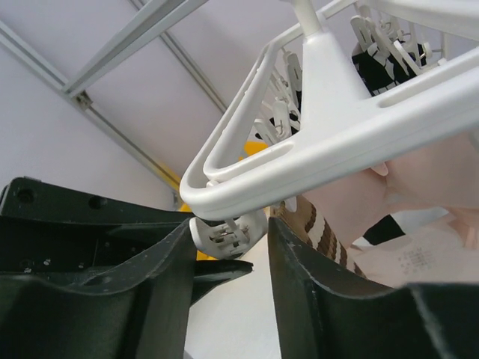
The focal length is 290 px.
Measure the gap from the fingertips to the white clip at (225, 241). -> Close to 0.012 m.
